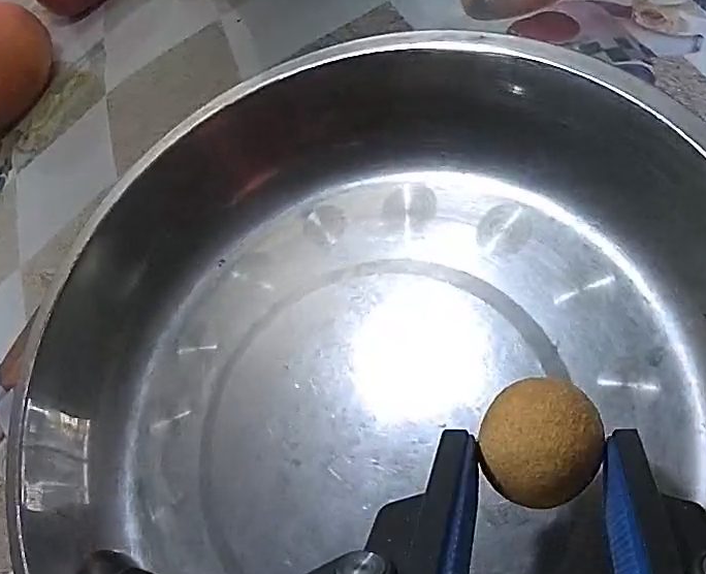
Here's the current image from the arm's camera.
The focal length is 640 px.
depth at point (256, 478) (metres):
0.179
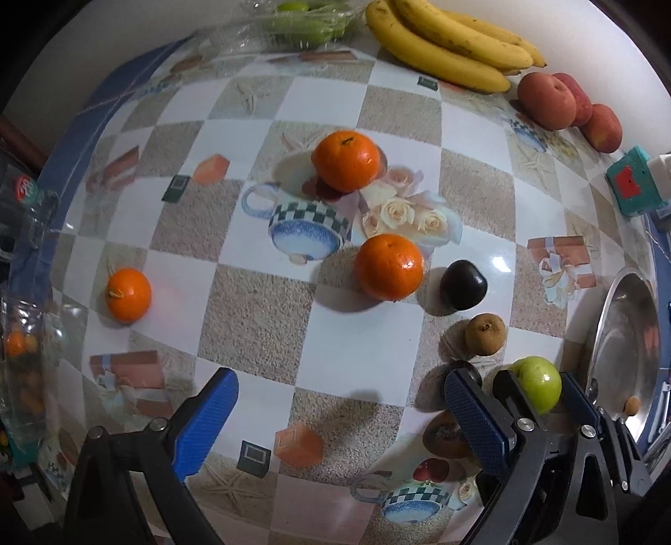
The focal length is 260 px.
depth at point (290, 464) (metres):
0.133
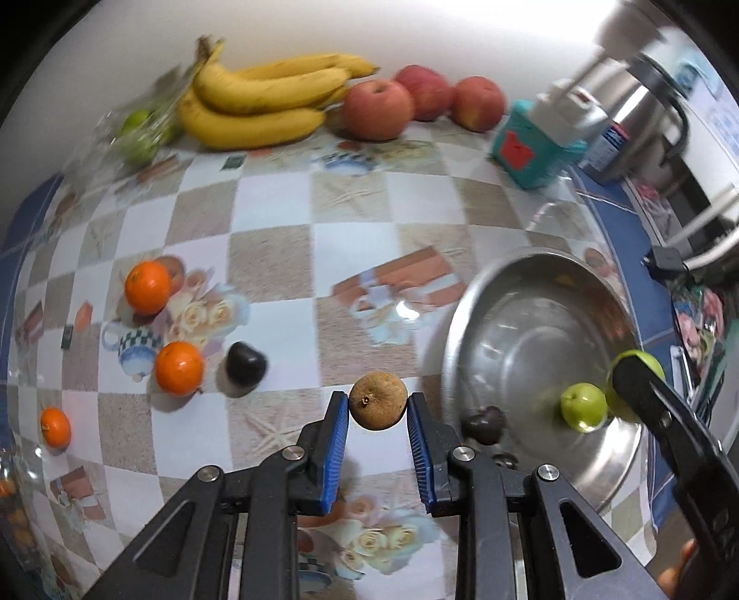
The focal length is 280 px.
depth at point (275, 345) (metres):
0.180
